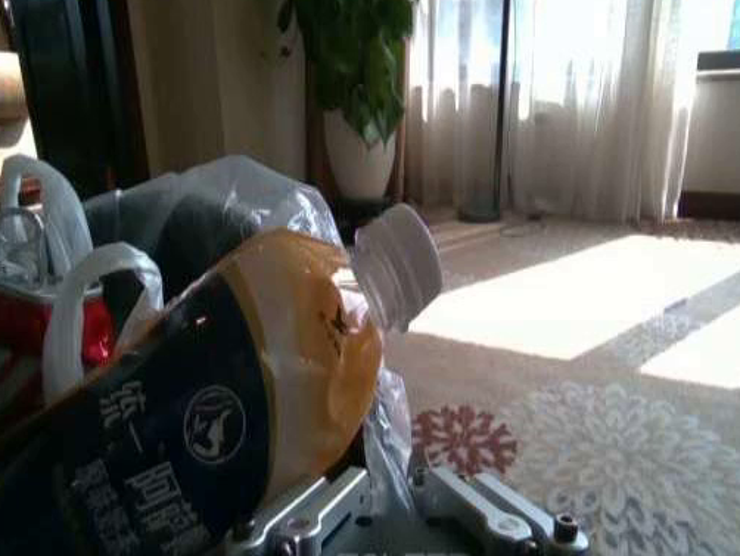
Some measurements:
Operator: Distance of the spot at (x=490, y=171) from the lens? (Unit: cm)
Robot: 250.3 cm
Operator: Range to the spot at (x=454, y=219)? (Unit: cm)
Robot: 230.9 cm
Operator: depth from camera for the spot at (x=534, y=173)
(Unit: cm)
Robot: 236.2 cm
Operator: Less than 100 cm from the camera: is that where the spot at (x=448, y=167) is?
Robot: Nope
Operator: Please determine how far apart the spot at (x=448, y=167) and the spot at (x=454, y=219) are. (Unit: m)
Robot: 0.361 m
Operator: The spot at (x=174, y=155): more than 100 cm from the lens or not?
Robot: Yep
